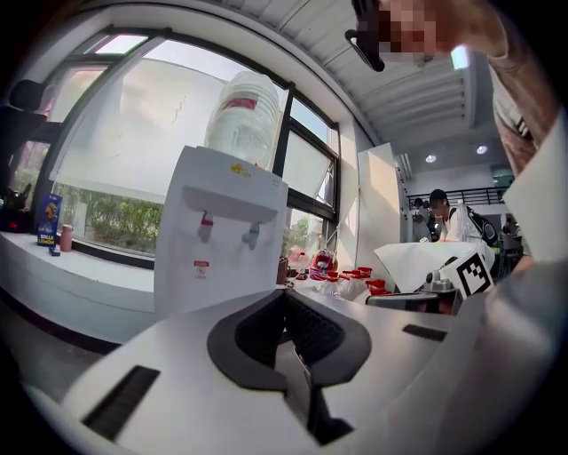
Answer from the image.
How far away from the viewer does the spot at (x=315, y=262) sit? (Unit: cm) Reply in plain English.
115.1 centimetres or so.
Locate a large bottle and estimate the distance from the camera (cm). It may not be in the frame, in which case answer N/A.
(x=249, y=111), 34.8 centimetres
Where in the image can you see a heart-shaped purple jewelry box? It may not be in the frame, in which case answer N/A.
N/A
